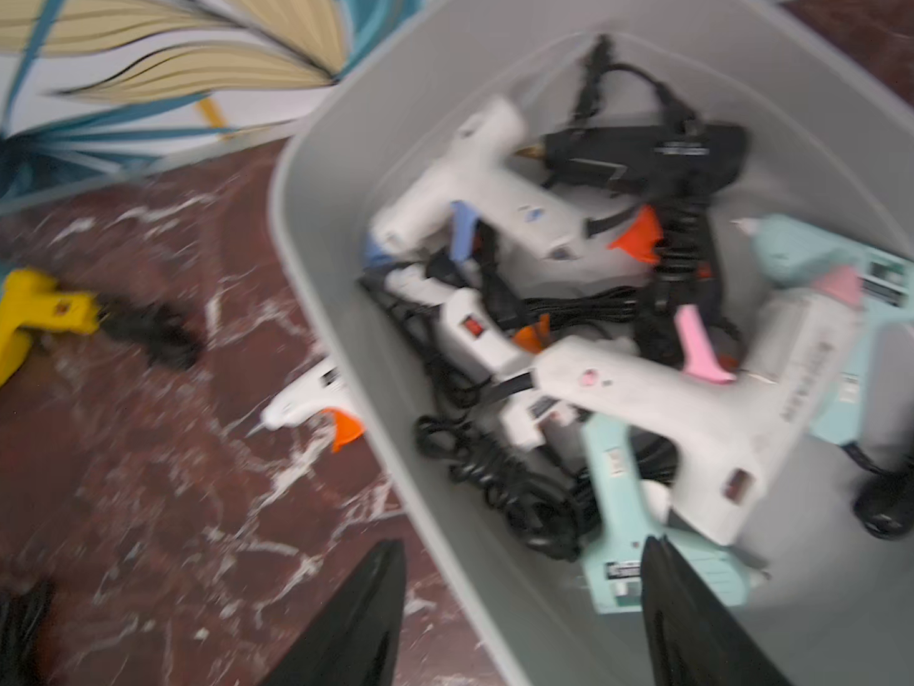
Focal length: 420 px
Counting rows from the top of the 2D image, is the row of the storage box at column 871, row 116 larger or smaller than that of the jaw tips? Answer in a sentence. The row number is smaller for the storage box at column 871, row 116.
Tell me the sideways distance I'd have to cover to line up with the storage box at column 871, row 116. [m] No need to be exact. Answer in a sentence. The lateral move that lines the hand up with the storage box at column 871, row 116 is 0.19 meters right.
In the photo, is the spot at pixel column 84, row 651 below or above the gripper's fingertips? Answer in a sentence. In the photo, the spot at pixel column 84, row 651 is below the gripper's fingertips.
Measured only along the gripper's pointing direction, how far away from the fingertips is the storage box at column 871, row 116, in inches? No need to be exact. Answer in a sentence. For the fingertips to be even with the storage box at column 871, row 116, the arm must advance 8 inches.
